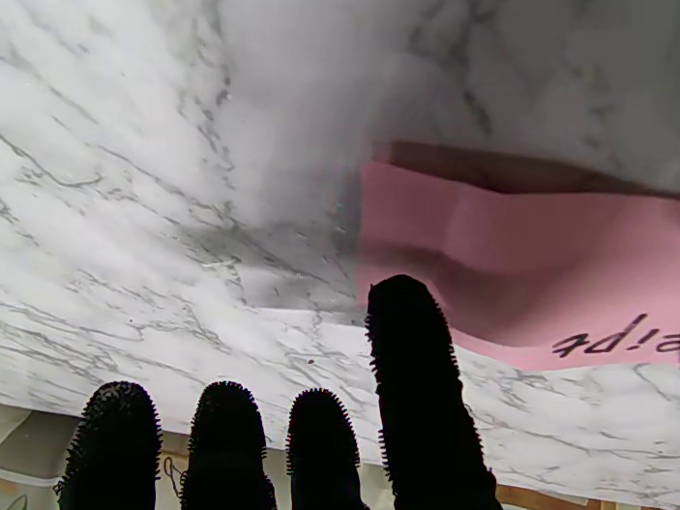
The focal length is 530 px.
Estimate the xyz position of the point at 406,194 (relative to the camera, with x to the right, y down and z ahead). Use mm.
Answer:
(14, -12, 111)

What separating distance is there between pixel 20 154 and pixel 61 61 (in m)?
0.040

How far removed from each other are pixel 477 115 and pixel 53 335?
0.819 ft

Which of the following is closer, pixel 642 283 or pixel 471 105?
pixel 471 105

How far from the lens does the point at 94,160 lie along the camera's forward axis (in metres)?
0.122

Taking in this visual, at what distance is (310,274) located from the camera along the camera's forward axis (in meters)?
0.154

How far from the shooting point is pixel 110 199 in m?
0.137

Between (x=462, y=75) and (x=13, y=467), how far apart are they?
0.637m

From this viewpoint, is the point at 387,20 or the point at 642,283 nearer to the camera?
the point at 387,20

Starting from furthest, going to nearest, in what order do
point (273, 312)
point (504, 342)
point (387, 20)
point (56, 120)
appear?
point (273, 312) > point (504, 342) > point (56, 120) > point (387, 20)

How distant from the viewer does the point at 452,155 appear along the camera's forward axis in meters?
0.099

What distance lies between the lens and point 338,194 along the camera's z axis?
0.384 feet

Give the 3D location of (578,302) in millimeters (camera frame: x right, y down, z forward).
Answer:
(61, 12, 132)

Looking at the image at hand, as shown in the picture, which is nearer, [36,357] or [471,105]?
[471,105]

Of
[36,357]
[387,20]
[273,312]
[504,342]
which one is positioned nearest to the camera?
[387,20]

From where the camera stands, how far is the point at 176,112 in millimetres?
103

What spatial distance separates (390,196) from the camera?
0.370 feet

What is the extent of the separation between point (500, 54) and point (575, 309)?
8.0 cm

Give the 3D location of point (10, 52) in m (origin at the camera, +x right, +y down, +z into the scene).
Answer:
(-0.059, -0.036, 0.098)

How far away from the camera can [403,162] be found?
10.3 cm

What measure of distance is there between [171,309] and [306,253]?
0.083 metres

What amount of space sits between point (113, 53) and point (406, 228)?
2.65 inches

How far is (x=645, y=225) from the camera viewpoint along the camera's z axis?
0.344ft
